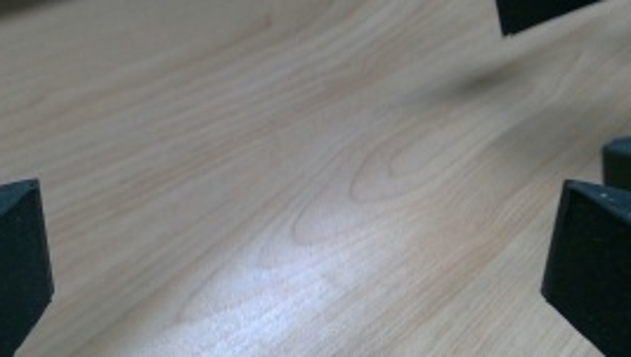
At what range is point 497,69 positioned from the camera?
27.2 cm

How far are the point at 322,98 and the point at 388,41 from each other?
73 millimetres

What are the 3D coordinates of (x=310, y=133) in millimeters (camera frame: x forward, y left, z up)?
(209, 3, 18)

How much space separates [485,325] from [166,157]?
11.9cm

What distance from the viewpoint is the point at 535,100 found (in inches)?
9.93

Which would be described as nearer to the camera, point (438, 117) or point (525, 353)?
point (525, 353)

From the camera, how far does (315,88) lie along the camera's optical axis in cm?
23.7

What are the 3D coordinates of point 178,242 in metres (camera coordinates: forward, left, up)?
(0.157, 0.043, -0.020)

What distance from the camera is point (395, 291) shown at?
155mm

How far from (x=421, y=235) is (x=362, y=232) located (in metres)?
0.020

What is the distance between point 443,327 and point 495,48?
0.629ft

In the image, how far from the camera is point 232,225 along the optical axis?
165 millimetres

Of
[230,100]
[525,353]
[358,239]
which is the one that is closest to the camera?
[525,353]

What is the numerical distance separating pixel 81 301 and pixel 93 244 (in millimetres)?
21

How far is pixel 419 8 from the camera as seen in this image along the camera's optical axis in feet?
1.065

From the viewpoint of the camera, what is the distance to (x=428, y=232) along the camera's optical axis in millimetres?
176

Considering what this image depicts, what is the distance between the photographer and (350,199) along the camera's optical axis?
0.598ft

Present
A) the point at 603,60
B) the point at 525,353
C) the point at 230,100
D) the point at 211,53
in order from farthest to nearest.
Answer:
the point at 603,60 → the point at 211,53 → the point at 230,100 → the point at 525,353

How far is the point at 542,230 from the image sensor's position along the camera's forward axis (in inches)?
7.23

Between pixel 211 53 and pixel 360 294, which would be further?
pixel 211 53

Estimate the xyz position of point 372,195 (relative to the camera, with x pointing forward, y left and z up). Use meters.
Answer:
(0.186, -0.019, -0.006)

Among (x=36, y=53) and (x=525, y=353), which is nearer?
(x=525, y=353)

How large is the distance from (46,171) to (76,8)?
0.145 meters
